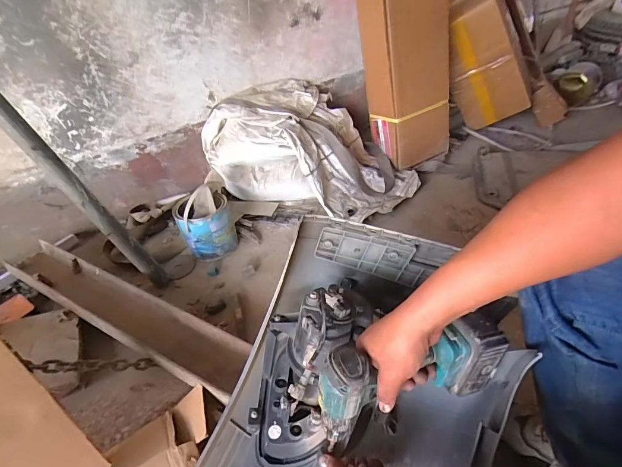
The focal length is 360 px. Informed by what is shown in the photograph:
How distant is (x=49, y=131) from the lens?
109.0 centimetres

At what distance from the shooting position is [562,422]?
48.7 cm

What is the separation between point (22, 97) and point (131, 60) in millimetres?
313

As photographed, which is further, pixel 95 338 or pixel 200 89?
pixel 200 89

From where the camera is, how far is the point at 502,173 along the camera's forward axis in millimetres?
1232

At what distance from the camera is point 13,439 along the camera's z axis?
0.538 m

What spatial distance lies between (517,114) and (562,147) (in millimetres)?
217

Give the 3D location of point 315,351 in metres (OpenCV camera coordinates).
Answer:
(0.007, 0.167, 0.493)

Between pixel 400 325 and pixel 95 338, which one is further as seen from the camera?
pixel 95 338

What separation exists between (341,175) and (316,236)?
663 millimetres

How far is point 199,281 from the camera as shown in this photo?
1043mm

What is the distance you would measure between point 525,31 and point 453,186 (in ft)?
2.094

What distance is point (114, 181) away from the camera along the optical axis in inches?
49.01

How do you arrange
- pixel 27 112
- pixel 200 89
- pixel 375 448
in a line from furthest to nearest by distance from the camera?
pixel 200 89 > pixel 27 112 > pixel 375 448

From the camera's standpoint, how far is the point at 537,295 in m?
0.408

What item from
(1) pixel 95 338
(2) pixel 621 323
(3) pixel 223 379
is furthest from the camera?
(1) pixel 95 338

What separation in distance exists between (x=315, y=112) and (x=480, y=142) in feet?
2.163

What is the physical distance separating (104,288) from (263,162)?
0.609m

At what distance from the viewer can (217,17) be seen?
120.1 centimetres

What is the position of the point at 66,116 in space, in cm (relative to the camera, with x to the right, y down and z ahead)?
(-73.7, -34.9, 109.7)

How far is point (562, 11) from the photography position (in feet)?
6.328

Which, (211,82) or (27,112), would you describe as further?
(211,82)

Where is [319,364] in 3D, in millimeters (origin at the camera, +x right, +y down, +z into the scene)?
(12, 189, 503)
